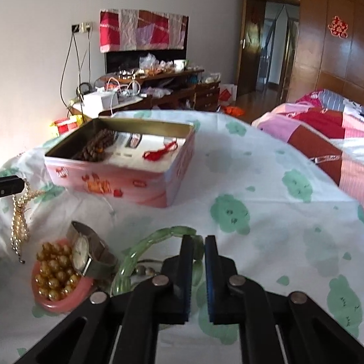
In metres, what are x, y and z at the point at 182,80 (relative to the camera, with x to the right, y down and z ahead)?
(-0.005, -0.955, 1.717)

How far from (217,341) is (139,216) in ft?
0.50

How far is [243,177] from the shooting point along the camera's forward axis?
0.28 meters

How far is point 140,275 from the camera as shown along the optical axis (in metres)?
0.15

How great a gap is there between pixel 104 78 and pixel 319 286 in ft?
5.58

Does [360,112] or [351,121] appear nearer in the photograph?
[351,121]

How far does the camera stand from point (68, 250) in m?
0.16

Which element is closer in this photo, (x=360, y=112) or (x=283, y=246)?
(x=283, y=246)

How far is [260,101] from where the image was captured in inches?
121.31

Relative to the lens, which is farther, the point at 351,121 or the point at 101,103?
the point at 101,103

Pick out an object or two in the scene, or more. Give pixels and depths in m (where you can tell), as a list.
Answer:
- watch (84,252): 0.140 m
- cloth (268,196): 0.241 m
- pearl strand (19,221)

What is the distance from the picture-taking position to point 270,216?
215 mm

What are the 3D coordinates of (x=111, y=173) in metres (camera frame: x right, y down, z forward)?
(-0.079, -0.010, 0.218)

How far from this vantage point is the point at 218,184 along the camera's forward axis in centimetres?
26.5

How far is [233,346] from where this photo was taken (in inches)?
4.24

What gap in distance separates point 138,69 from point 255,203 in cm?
151.0

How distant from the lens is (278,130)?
1.788ft

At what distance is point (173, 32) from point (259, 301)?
2030mm
